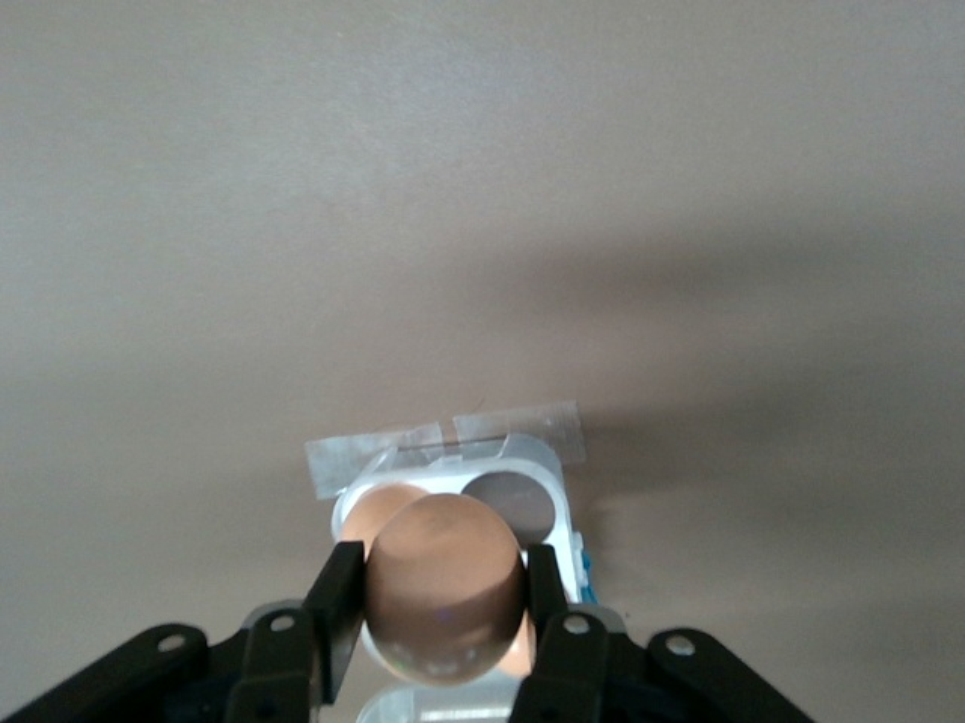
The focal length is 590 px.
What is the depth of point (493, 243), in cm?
24.6
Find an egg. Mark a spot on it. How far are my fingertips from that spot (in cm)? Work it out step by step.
Where the fingertips would meet: pixel (447, 576), depth ≈ 16.4 cm
Egg: pixel (444, 568), depth ≈ 14.7 cm
Ahead = object depth − fingertip depth = 14.7 − 16.4 = -1.7 cm
Right of the fingertips ≈ 0.0 cm
Down from the fingertips ≈ -0.8 cm
Total distance = √(ahead² + right² + down²) = √((-1.7)² + 0.0² + (-0.8)²) = 1.9 cm
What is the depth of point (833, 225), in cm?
23.1
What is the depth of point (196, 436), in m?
0.286
